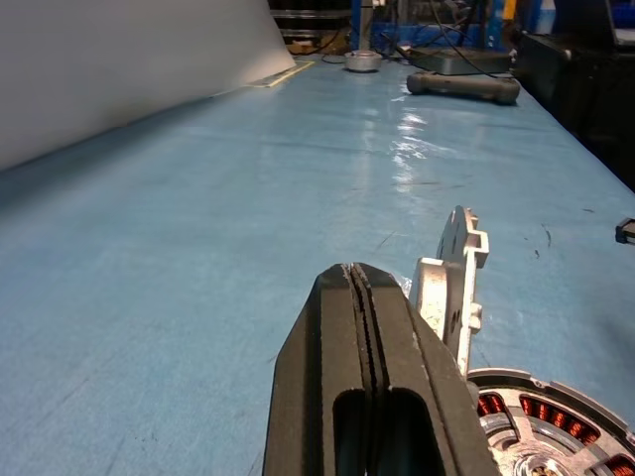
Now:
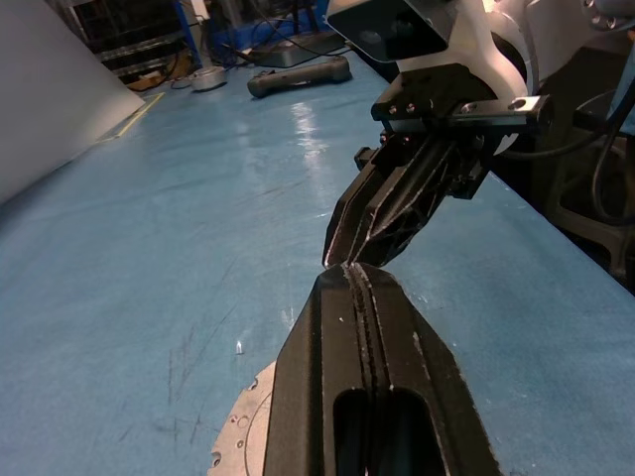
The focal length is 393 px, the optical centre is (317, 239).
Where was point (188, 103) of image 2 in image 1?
[337, 78]
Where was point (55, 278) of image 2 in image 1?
[204, 190]
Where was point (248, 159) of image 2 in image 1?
[402, 146]
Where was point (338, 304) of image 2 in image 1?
on the gripper
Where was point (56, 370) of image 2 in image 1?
[203, 272]
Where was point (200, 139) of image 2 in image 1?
[352, 113]
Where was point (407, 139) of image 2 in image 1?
out of view
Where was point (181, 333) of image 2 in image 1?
hidden
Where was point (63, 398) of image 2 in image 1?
[210, 300]
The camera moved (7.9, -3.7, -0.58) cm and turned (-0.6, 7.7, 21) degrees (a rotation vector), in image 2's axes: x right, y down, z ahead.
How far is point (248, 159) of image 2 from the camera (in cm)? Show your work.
Same point in image 1: (402, 146)
Lens distortion: small
Corrected for the turn = (402, 146) rotated by (0.6, -7.7, -21) degrees = (310, 128)
Shift in x = 310 − 248 = 62 px
Pixels from centre = 310 − 317 = -7 px
Depth = (focal length × move right − pixels from centre × move ahead) ÷ shift = (393 × 7.9 − (-7) × (-0.58)) ÷ 62 = (3104.7 − 4.06) ÷ 62 = 3100.64 ÷ 62 = 50.0 cm
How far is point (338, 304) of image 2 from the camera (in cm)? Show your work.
Same point in image 1: it moves with the camera, so can't triangulate
Depth ≈ 7.8 cm
